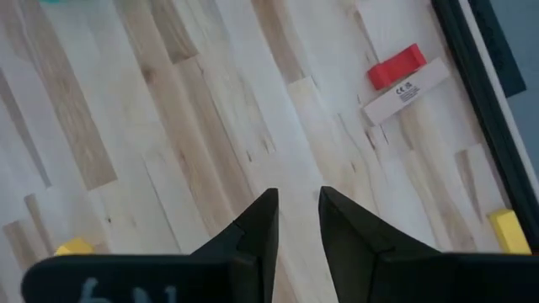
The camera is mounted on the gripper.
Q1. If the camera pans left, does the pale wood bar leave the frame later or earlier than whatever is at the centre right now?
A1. earlier

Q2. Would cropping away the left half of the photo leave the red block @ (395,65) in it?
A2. yes

